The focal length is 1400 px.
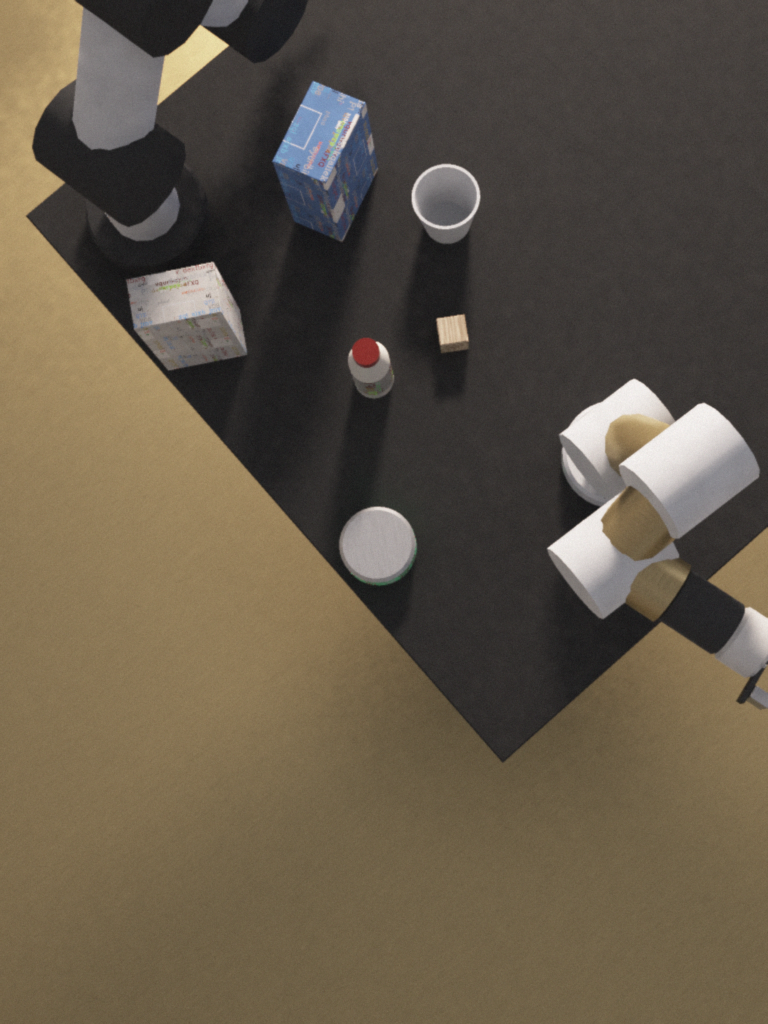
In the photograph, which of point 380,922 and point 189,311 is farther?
point 380,922

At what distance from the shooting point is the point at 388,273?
1.646 m

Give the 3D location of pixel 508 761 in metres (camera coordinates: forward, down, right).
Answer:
(2.395, 0.426, 0.212)

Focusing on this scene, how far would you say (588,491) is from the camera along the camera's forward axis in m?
1.551

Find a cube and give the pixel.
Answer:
(452,333)

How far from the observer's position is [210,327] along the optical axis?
59.92 inches

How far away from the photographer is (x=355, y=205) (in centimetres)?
164.1

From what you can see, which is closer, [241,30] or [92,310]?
[241,30]

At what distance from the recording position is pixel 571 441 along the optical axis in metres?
1.470

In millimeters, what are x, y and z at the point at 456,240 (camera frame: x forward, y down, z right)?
(1639, -317, 85)

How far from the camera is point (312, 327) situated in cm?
164.1

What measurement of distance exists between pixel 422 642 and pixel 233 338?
0.401 m

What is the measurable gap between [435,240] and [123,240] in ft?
1.197

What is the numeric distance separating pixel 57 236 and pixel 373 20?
46.3 centimetres

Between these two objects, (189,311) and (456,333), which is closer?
(189,311)

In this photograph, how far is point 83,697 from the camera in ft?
8.088

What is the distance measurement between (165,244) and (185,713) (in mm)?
1053

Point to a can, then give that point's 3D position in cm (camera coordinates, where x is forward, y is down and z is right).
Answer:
(378, 546), at (155.7, 3.8, -0.6)

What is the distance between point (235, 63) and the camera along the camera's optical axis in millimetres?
1704
